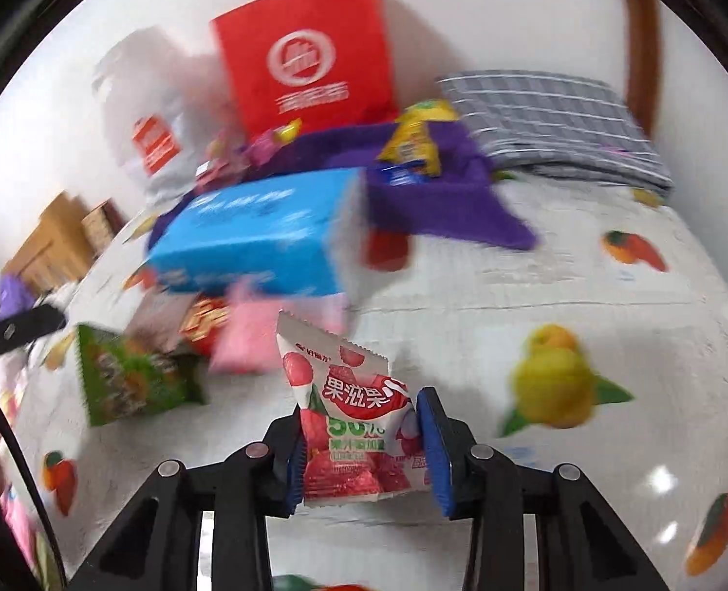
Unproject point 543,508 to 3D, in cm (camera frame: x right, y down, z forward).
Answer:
(4.9, 5.7, 5.5)

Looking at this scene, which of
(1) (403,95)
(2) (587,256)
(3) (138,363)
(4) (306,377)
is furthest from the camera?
(1) (403,95)

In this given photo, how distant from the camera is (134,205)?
2.043 ft

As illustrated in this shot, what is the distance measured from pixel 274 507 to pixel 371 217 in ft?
0.69

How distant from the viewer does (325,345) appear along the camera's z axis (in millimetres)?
105

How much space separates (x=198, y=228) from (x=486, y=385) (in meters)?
0.21

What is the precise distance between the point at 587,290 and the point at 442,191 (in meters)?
0.13

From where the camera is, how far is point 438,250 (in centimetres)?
21.4

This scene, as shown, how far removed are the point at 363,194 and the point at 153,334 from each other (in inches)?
7.21

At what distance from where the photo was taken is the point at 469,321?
16.7 centimetres

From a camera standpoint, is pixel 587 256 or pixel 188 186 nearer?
pixel 587 256

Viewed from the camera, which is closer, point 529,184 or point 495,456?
point 495,456

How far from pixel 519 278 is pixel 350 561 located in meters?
0.19

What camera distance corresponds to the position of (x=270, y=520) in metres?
0.10

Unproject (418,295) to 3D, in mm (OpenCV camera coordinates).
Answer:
(34, 0, 188)

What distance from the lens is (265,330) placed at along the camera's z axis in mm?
156

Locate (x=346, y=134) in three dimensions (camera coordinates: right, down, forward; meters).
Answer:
(-0.025, -0.226, 0.374)

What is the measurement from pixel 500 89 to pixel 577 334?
0.39m

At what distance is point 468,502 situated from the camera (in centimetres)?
5.8

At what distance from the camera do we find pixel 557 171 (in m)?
0.27

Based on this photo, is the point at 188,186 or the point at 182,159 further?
the point at 188,186

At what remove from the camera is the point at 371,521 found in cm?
10.0

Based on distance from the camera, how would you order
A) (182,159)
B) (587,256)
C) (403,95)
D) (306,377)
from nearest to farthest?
(306,377), (587,256), (182,159), (403,95)
